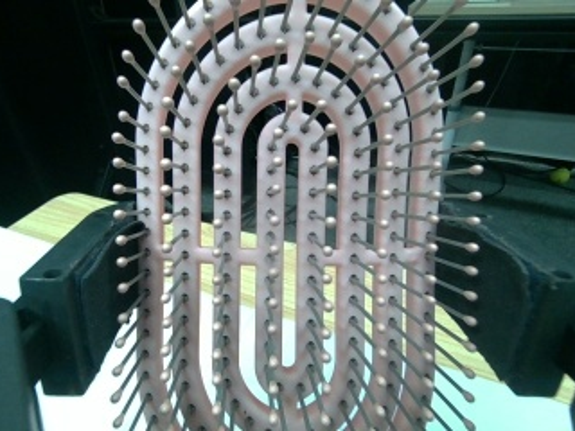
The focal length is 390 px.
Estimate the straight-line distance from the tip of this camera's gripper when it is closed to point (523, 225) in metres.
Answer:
1.667

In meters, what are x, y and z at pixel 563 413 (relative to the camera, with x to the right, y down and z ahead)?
(0.139, 0.101, 0.210)

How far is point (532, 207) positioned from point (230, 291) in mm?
1807

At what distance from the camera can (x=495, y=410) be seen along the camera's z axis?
21.2 cm

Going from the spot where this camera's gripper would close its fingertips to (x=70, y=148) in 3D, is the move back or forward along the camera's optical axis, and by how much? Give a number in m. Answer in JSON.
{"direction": "forward", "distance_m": 1.178}

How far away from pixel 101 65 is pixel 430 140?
145.9cm

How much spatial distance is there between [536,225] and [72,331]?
68.78 inches

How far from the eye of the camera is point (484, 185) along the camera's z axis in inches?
69.30

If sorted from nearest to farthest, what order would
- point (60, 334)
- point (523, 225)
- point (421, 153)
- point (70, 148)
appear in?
point (60, 334), point (421, 153), point (70, 148), point (523, 225)

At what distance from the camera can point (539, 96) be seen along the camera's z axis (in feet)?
4.456

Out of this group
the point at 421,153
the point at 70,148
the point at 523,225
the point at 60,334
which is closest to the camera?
the point at 60,334

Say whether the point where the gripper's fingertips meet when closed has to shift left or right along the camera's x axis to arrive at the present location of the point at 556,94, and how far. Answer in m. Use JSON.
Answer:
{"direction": "right", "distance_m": 0.868}

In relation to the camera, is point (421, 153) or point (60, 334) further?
point (421, 153)

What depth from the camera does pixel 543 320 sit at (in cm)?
7.2

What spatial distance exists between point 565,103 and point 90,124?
1.606 meters

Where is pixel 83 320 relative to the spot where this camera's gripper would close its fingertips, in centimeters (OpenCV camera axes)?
(-3.5, 1.3, -4.5)

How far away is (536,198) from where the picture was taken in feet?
5.475

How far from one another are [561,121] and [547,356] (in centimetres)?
155.6

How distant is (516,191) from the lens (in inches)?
67.49

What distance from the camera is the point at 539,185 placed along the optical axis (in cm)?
174.0

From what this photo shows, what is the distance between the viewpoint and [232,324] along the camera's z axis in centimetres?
9.6

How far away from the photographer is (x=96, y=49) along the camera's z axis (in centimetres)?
124.9

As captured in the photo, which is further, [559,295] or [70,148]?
[70,148]

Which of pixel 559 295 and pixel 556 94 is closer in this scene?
pixel 559 295

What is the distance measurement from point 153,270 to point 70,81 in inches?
54.95

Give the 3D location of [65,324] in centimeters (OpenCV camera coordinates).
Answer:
(-3.9, 1.9, 6.5)

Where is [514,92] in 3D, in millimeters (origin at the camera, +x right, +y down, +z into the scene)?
(755, -412, 1372)
